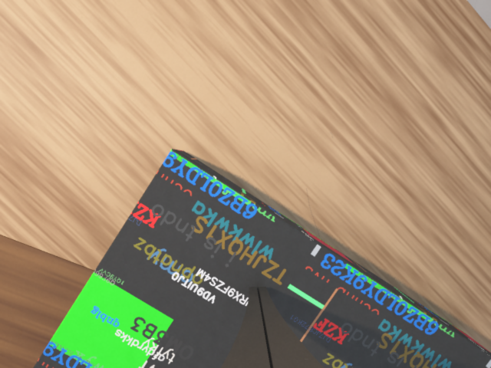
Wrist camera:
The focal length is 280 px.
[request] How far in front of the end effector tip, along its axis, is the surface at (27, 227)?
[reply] 37 mm
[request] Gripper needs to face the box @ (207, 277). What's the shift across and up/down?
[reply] left by 29 mm / up by 9 mm
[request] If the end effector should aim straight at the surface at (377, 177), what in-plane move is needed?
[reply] right by 88 mm / up by 66 mm
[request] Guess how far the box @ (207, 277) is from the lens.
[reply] 163 mm
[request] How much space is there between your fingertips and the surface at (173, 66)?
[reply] 155 mm
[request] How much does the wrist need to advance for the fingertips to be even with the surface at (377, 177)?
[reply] 39 mm
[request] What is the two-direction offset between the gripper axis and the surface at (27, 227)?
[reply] left by 158 mm / up by 31 mm
